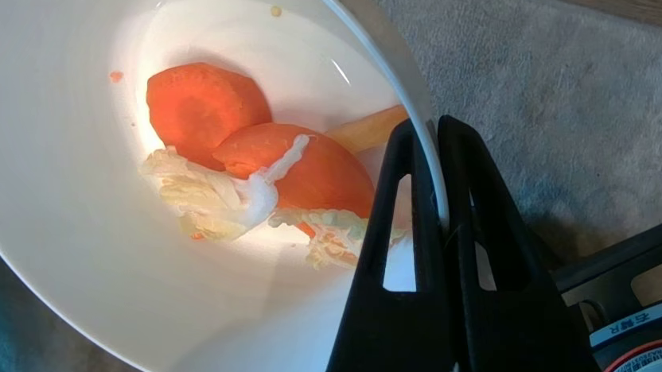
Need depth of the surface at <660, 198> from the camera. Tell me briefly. Looks like 66.0 cm.
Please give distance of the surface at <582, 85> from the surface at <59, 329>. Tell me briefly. 103.0 cm
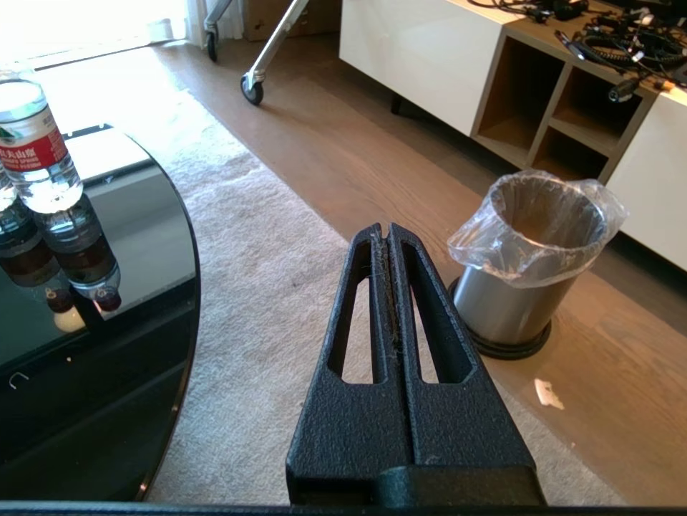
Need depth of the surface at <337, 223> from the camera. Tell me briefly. Looks like 119.8 cm.
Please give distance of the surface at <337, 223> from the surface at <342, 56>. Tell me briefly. 74.4 cm
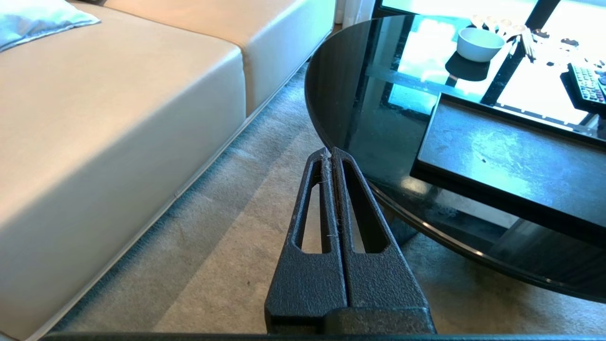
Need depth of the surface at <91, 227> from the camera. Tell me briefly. Looks like 60.3 cm.
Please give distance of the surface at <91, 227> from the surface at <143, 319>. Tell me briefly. 29.6 cm
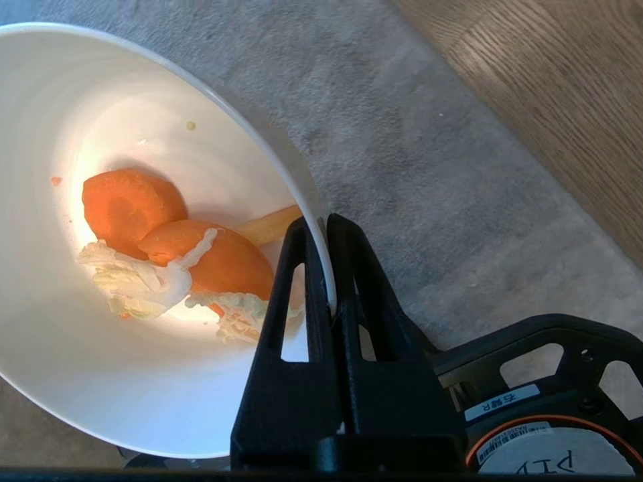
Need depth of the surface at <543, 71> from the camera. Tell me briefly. Looks like 63.8 cm.
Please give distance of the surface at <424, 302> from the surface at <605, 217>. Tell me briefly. 30.2 cm
